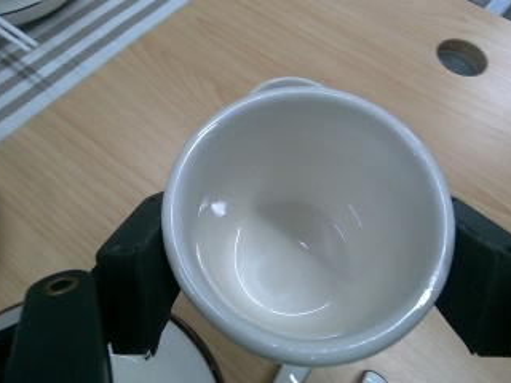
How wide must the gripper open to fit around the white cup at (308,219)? 2.2 in
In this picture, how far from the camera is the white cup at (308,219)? 3.8 in
